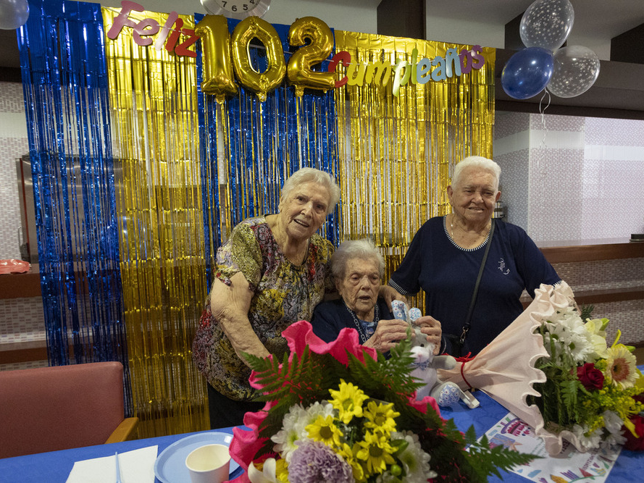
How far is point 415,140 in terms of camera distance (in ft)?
9.25

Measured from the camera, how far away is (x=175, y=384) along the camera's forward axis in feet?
8.11

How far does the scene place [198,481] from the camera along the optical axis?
907 mm

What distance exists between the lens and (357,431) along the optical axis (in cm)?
63

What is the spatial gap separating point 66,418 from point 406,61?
9.22 ft

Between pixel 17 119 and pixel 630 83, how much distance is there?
5802 millimetres

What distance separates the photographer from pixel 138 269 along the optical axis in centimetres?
237

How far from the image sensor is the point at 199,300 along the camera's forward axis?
2491 millimetres

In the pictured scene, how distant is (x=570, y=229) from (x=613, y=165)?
3.57ft

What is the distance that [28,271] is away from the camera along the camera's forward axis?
232 centimetres

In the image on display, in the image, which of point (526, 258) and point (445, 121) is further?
point (445, 121)

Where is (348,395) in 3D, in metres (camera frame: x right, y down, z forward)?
(0.05, 0.27, 0.63)

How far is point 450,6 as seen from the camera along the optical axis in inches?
143

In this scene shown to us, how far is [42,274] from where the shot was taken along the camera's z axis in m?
2.22

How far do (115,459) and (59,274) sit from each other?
159 centimetres

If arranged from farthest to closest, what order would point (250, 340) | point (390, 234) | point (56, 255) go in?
point (390, 234), point (56, 255), point (250, 340)

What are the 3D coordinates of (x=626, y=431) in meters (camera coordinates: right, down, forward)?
(0.87, 0.54, 1.05)

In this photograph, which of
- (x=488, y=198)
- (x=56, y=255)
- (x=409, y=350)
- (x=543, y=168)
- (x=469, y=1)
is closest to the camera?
(x=409, y=350)

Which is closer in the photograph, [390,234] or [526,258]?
[526,258]

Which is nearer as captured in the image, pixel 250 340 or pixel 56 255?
pixel 250 340

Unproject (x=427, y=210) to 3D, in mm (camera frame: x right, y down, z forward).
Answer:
(837, -246, 2896)

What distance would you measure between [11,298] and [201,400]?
4.46 feet

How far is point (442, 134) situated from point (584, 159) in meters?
3.32
